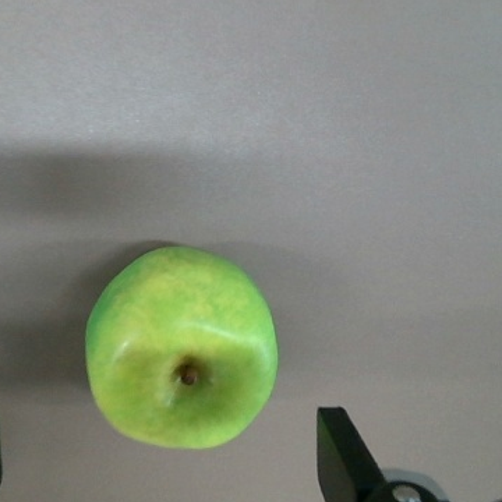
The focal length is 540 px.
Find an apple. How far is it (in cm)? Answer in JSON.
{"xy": [180, 331], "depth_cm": 20.1}
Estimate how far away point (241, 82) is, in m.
0.26
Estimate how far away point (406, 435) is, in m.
0.29
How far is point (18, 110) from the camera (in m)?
0.24
